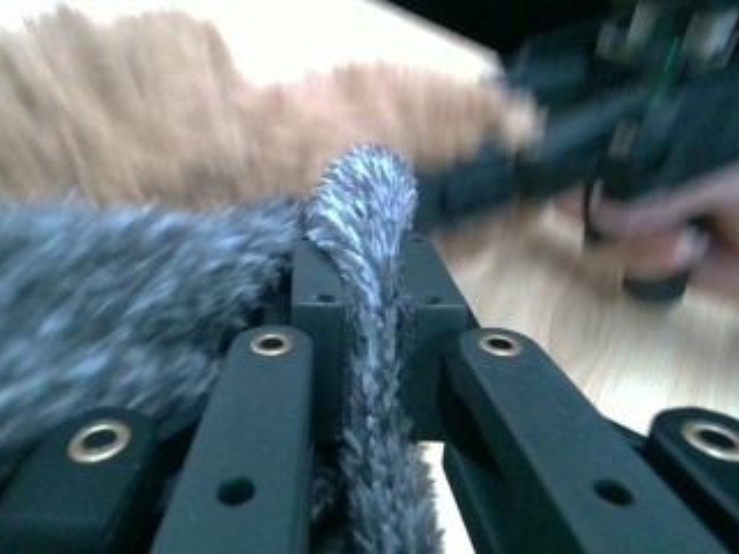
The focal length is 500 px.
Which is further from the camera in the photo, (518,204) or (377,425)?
(518,204)

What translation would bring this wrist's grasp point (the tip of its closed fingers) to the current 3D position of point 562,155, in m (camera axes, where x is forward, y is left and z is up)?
(0.042, -0.060, 0.031)

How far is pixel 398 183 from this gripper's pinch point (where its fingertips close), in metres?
0.027

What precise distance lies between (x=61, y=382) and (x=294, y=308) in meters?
0.037

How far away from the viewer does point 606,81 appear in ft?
0.589

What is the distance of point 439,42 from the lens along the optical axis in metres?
0.388

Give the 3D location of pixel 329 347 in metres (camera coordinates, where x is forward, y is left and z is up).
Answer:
(0.085, 0.007, -0.012)

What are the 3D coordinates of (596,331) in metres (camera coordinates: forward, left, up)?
(0.243, -0.105, -0.025)

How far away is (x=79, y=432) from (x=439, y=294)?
6.0 cm

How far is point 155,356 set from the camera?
83mm

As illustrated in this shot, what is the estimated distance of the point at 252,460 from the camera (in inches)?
2.17

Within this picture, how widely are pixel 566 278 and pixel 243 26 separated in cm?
27.4

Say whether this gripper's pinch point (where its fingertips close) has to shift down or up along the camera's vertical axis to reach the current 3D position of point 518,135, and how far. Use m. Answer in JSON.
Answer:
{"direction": "up", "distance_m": 0.039}

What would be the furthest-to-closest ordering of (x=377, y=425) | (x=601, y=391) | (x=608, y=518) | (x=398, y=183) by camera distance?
(x=601, y=391) → (x=398, y=183) → (x=377, y=425) → (x=608, y=518)

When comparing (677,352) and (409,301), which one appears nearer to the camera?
(409,301)

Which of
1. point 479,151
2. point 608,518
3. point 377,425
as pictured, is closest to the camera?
point 608,518

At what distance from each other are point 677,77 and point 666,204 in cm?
3.7

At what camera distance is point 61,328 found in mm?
74

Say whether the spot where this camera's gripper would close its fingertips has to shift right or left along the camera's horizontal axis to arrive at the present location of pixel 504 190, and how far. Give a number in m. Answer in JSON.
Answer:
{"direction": "right", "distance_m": 0.045}

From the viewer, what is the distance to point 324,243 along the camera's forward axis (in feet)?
0.326

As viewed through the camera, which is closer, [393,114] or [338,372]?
[338,372]

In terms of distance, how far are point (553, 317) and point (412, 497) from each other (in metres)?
0.180

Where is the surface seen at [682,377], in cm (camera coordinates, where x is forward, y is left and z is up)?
(23.6, -13.9, -4.5)

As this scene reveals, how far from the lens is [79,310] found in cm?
7.7

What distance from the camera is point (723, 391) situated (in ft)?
0.776

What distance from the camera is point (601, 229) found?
17.3cm

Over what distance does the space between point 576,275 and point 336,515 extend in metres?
0.214
